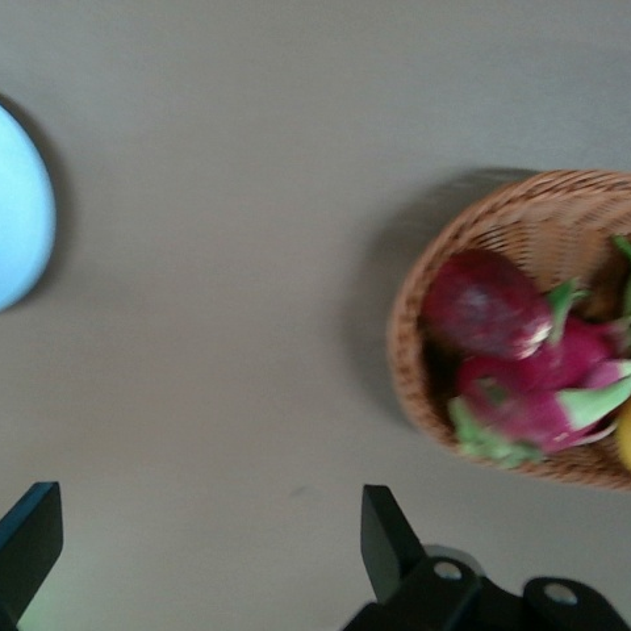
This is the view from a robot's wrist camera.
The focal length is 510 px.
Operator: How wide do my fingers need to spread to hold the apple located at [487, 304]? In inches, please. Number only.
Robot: 3.1
